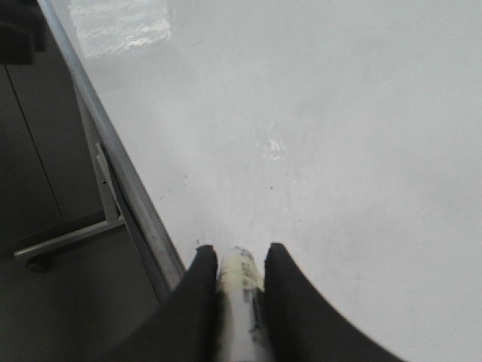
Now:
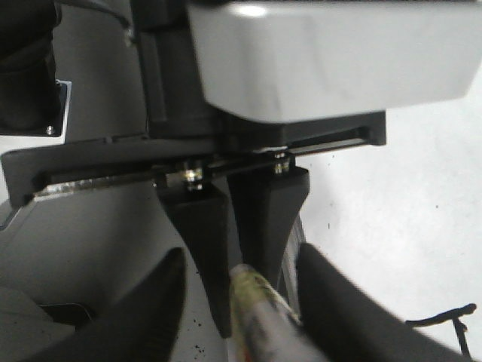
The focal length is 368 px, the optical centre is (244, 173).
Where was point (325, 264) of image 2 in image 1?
on the gripper
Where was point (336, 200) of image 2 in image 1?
[198, 214]
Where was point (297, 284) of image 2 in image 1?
on the gripper
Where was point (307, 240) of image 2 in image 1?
[185, 262]
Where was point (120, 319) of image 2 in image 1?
on the gripper
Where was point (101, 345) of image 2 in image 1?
on the gripper
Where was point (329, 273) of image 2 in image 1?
on the gripper
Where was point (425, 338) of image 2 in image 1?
on the gripper
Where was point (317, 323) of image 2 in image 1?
on the gripper
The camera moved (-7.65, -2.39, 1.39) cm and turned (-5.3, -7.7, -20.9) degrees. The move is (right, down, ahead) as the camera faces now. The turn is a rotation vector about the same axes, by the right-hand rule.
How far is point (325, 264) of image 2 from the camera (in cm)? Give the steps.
In image 1: it moves with the camera, so can't triangulate
Estimated depth ≈ 9.8 cm
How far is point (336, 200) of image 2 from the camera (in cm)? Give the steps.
In image 1: (198, 214)
Lens distortion: small
Corrected for the turn = (198, 214) rotated by (5.3, 7.7, 20.9) degrees = (241, 170)
Parallax in x = 241 − 336 = -95 px
Pixels from centre = 241 − 244 = -3 px
Depth = (focal length × move right − pixels from centre × move ahead) / parallax = (368 × (-7.65) − (-3) × 1.39) / (-95) = (-2815.2 − (-4.17)) / (-95) = -2811.03 / (-95) = 29.6 cm
